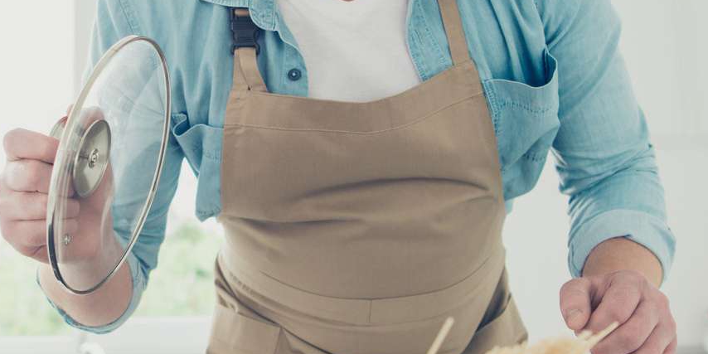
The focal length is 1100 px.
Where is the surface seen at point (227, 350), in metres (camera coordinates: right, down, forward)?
(-0.15, 0.21, 1.33)

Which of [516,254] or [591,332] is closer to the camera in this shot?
[591,332]

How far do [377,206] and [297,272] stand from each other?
12 cm

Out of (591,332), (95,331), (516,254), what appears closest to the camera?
(591,332)

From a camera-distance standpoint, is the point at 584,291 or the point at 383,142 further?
the point at 383,142

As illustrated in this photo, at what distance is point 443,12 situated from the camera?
1.29 m

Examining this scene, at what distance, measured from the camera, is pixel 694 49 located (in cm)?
315

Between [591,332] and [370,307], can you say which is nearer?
[591,332]

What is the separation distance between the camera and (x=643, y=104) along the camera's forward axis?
10.3 feet

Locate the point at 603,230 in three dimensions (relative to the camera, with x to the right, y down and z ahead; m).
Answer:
(0.27, 0.06, 1.24)

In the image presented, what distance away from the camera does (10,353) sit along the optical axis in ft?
10.5

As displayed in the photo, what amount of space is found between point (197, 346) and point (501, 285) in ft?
6.45

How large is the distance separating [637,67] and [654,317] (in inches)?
92.3

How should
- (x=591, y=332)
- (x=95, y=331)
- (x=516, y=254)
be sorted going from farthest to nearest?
(x=516, y=254) → (x=95, y=331) → (x=591, y=332)

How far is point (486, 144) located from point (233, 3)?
331 millimetres

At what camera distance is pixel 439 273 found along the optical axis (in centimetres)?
128

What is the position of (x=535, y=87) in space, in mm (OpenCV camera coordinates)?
(205, -104, 1298)

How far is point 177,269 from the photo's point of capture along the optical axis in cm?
330

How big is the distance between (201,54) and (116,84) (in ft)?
1.77

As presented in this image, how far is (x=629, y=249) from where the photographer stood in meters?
1.22

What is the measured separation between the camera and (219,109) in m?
1.28

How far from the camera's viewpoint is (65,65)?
3321mm

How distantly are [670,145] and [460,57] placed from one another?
2119 mm
